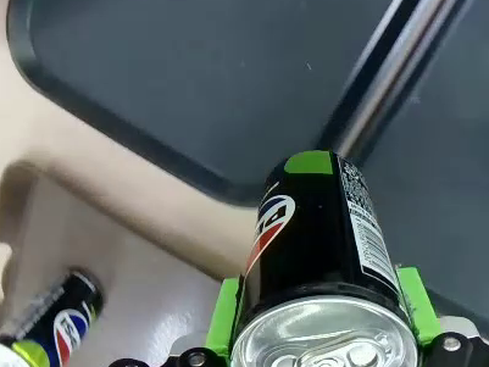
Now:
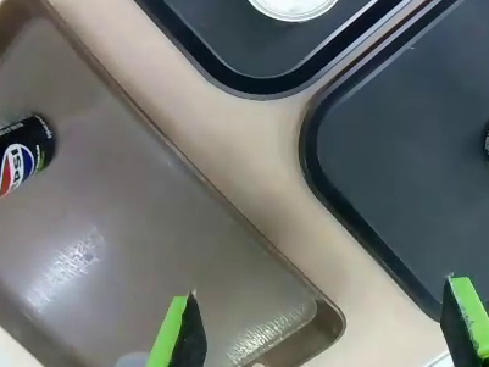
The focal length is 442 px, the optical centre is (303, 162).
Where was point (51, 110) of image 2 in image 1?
[86, 261]
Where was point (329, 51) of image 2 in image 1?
[330, 134]
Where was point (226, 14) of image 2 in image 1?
[212, 129]
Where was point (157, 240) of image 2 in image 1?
hidden
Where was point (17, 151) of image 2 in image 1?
[66, 320]
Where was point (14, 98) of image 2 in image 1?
[48, 257]
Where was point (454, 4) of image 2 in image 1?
[446, 35]
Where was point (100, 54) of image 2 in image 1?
[110, 200]
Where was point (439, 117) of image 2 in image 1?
[467, 160]
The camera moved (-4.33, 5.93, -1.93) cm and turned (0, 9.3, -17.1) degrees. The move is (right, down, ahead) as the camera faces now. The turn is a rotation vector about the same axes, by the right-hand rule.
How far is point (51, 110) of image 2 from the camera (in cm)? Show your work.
Match in image 1: (86, 261)
Lens distortion: too large to triangulate
Estimated depth ≈ 31.4 cm
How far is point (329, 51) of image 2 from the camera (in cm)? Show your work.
Match in image 1: (330, 134)
Lens distortion: small
Without the rotation = (330, 134) rotated by (0, -9.3, 17.1) degrees = (266, 132)
Disparity in y = 132 - 51 = 81 px
Pixels from centre = 132 - 162 = -30 px
Depth = (focal length × move down - pixels from centre × move ahead) / disparity = (442 × 5.93 - (-30) × (-1.93)) / 81 = (2621.06 - 57.9) / 81 = 2563.16 / 81 = 31.6 cm
